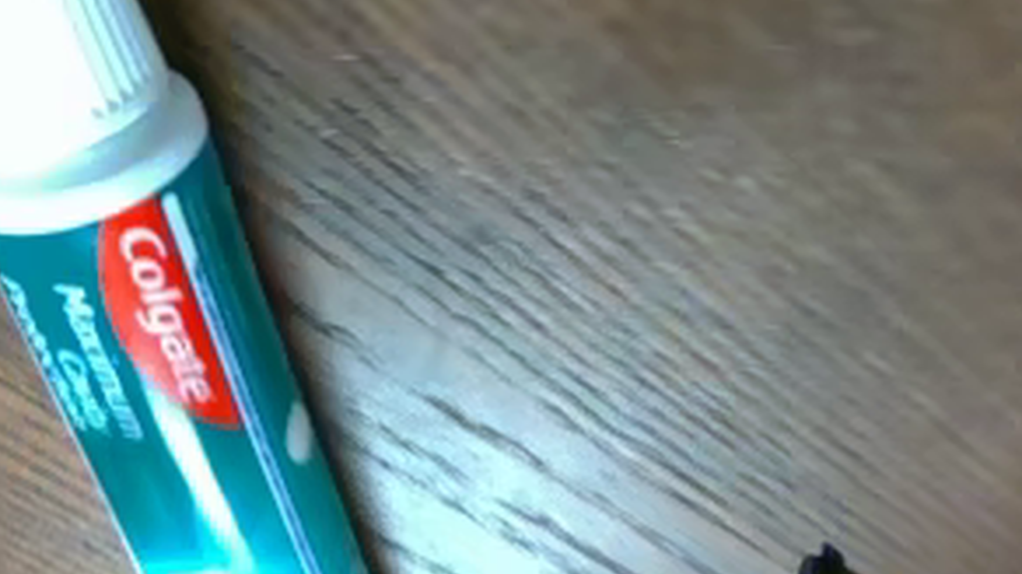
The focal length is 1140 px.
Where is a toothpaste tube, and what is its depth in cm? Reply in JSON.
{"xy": [89, 180], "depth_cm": 9.0}
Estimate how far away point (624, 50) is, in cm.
10.8
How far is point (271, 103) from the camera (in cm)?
11.0
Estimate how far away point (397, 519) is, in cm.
13.9
